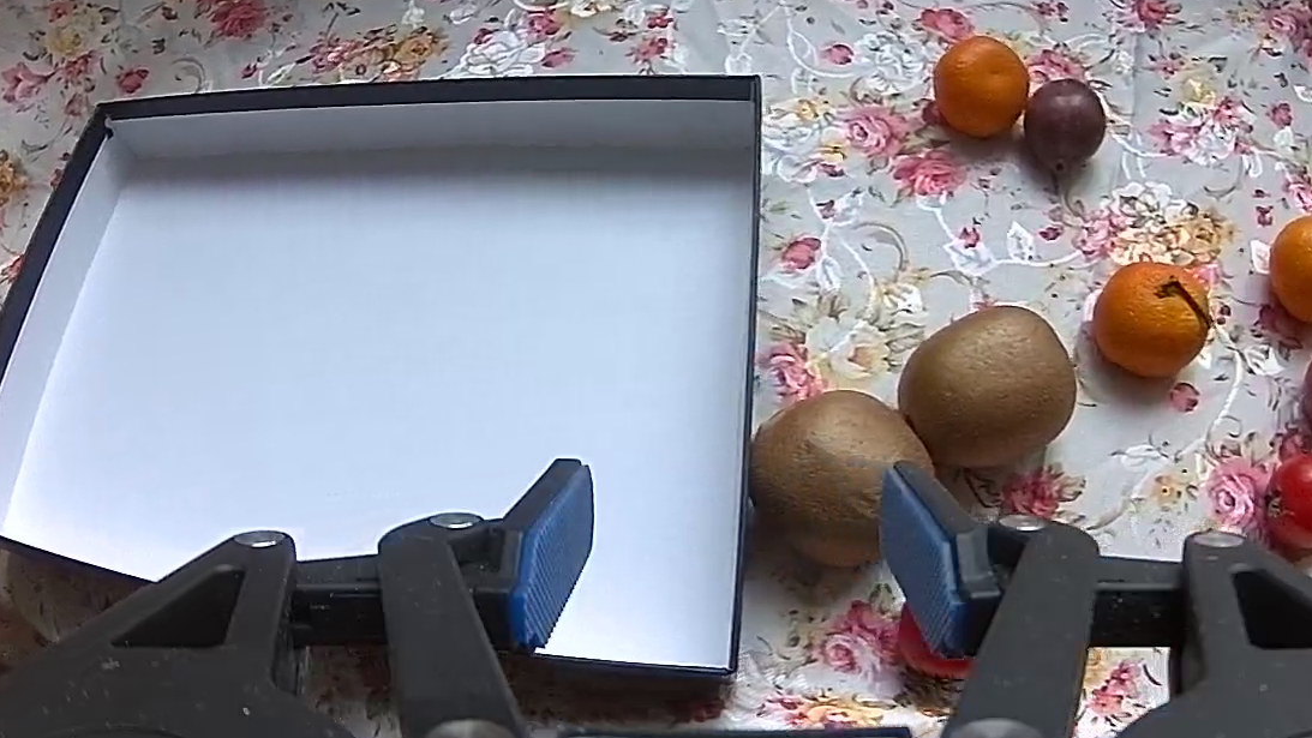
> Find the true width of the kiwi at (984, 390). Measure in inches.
2.1 in
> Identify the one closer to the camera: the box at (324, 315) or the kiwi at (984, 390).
the kiwi
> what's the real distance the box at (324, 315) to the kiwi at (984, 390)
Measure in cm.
24.3 cm
